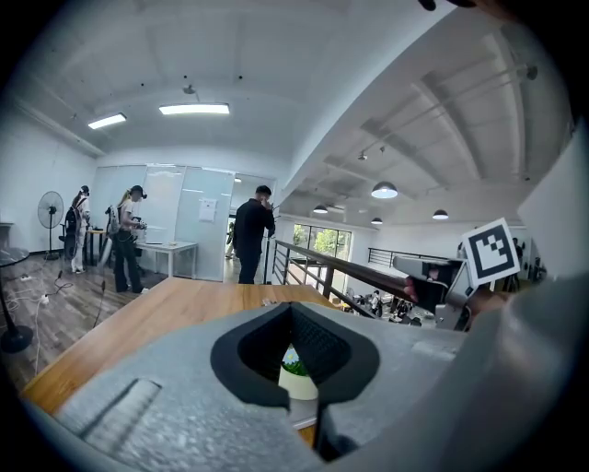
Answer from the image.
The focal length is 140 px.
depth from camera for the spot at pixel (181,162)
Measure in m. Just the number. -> 2.49
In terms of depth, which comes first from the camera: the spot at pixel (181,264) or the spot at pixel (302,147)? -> spot at pixel (302,147)
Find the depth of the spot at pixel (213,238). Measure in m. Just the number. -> 2.79
